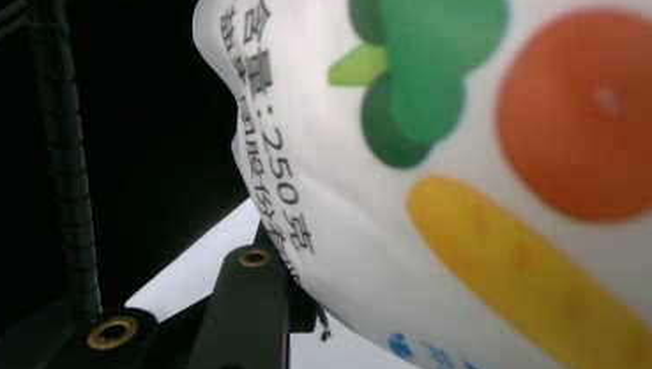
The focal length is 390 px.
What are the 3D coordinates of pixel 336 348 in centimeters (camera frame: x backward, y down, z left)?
(-19.6, 8.3, -0.5)

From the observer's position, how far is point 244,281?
0.257 ft

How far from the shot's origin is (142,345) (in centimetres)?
6.5

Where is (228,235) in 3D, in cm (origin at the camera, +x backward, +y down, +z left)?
(-34.9, 4.6, 8.8)

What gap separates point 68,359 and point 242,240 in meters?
0.272

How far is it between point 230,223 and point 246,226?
0.030m

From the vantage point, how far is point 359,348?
18.9cm

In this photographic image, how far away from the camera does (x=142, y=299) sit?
0.348 meters

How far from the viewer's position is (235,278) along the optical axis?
0.261 feet

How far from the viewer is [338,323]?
8.18 inches

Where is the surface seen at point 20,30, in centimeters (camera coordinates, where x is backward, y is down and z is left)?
(-82.2, -33.6, 66.8)

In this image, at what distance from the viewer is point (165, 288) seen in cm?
34.0

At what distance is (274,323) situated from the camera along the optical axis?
2.68 inches

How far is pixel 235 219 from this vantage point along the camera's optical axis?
0.366 metres
